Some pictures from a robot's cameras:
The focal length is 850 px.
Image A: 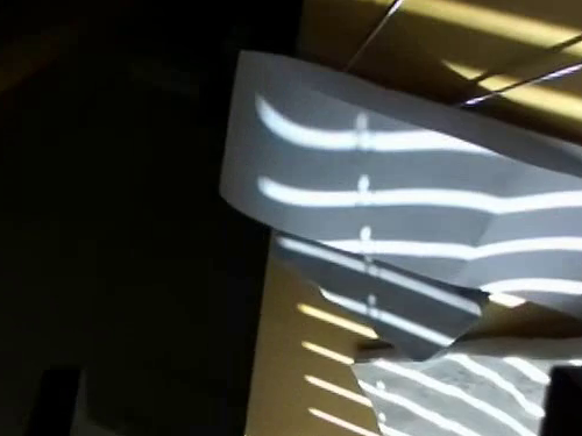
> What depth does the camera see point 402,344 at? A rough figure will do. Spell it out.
forty-seven centimetres
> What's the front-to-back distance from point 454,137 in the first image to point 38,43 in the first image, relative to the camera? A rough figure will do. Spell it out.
forty-three centimetres
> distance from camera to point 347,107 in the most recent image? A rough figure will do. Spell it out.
forty centimetres
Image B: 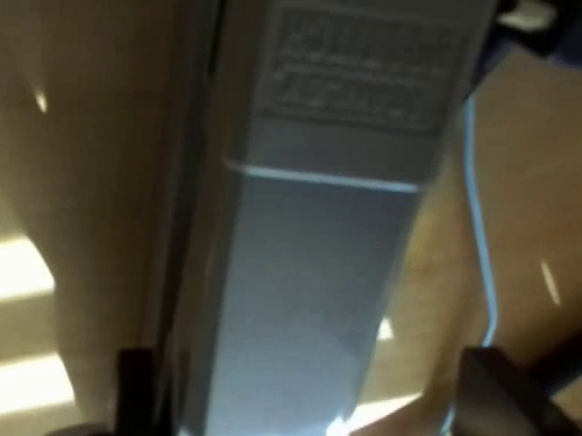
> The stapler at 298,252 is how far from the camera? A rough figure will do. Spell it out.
thirteen centimetres
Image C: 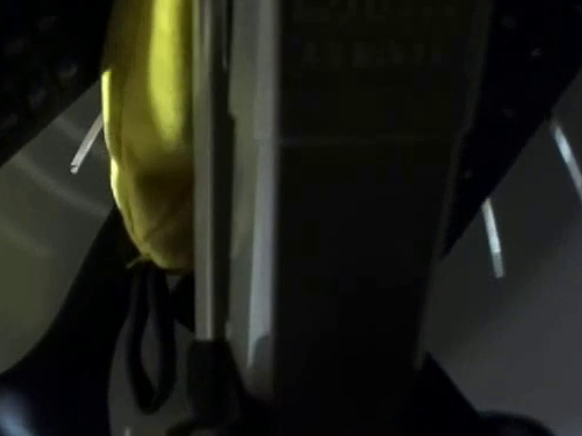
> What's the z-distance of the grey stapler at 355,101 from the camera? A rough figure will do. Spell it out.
eleven centimetres
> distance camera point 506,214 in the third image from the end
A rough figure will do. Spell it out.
forty-one centimetres
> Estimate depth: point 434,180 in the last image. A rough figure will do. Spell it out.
eleven centimetres
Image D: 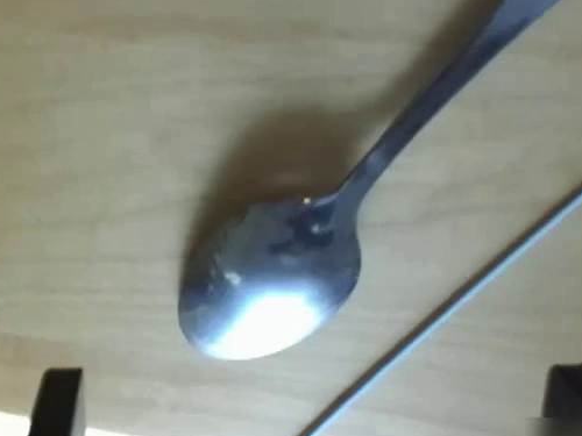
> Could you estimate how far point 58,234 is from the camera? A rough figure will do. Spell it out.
twenty-five centimetres
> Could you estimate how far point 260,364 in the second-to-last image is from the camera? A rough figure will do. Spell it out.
thirteen centimetres
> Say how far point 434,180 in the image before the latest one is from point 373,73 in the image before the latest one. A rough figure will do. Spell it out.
two centimetres
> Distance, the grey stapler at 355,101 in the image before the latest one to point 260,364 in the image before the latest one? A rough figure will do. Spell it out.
four centimetres
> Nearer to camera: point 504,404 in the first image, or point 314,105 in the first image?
point 314,105 in the first image
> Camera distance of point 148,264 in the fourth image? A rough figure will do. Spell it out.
twenty-five centimetres
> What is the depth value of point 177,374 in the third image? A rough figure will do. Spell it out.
nineteen centimetres
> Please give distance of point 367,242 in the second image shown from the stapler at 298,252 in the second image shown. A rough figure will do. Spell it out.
one centimetre
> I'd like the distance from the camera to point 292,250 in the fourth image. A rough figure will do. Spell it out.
twenty-four centimetres
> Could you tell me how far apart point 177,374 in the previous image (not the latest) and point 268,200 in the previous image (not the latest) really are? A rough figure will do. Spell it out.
nine centimetres
